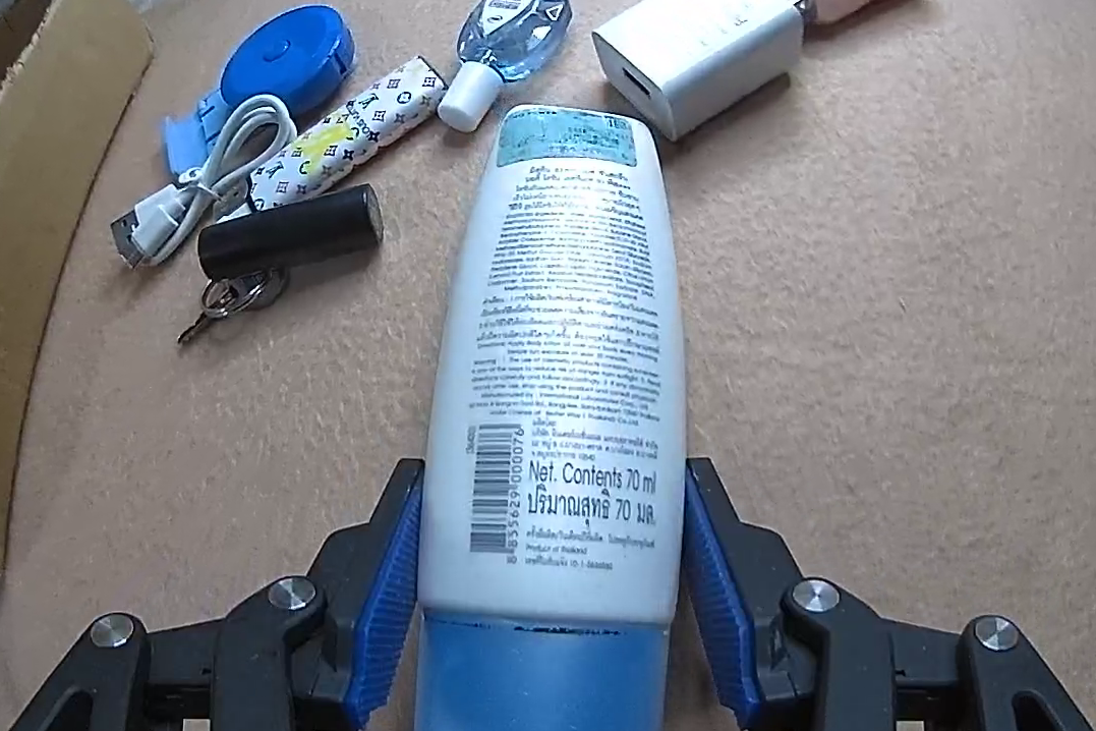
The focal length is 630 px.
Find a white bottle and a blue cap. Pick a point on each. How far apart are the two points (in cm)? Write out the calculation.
White bottle: at (557, 420), depth: about 10.1 cm
Blue cap: at (517, 706), depth: about 8.2 cm
Difference across the image: about 4.3 cm
Depth difference = 10.1 - 8.2 = 1.9 cm
Total distance = sqrt(difference across the image^2 + depth difference^2) = sqrt(4.3^2 + 1.9^2) = 4.7 cm
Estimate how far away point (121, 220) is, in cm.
17.9
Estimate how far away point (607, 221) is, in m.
0.121
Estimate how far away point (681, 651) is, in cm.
11.5
